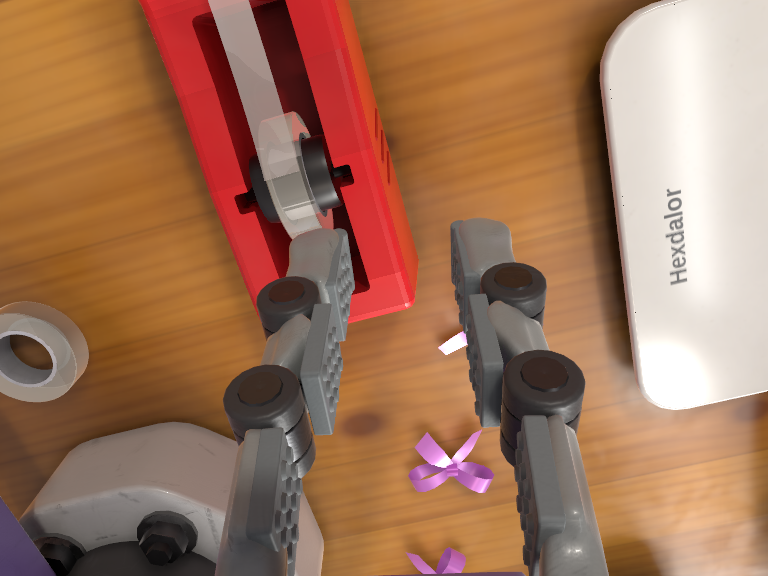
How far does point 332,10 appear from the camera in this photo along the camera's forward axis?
17.2cm

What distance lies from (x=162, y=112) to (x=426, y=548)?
10.05 inches

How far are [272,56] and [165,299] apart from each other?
11.6cm

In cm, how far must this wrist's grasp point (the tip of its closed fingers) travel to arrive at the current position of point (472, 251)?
1.8

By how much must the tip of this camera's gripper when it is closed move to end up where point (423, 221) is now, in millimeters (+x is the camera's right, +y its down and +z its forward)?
(13, -28, 112)

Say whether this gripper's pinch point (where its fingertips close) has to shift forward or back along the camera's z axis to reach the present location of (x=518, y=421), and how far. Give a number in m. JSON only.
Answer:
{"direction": "back", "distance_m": 0.037}

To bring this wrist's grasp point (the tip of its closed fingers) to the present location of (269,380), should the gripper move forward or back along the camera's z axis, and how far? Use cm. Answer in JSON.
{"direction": "back", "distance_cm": 3.3}

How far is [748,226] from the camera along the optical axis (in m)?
0.224

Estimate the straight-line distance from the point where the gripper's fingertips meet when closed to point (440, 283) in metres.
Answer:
0.125

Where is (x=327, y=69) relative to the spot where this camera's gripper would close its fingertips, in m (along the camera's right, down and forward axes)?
(-0.021, -0.067, 0.046)

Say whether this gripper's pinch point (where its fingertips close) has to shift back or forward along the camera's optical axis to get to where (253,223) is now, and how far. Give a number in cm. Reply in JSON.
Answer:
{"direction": "forward", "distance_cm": 5.9}

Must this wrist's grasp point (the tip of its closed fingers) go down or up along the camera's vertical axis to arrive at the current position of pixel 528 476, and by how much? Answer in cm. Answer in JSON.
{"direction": "down", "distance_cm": 2.7}

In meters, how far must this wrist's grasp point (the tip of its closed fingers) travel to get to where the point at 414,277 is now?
0.087

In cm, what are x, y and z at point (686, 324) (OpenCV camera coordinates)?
(12.6, 1.5, 24.2)

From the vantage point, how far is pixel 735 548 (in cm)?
31.8

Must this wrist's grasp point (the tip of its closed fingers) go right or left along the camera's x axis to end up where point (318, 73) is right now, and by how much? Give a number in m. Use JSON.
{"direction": "left", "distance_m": 0.024}

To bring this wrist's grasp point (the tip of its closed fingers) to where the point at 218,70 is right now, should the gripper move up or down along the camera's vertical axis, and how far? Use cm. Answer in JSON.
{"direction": "up", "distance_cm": 7.1}

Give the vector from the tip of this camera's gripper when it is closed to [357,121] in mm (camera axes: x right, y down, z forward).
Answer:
(-12, -52, 49)

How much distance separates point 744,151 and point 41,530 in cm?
32.3

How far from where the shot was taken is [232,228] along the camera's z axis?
0.624ft
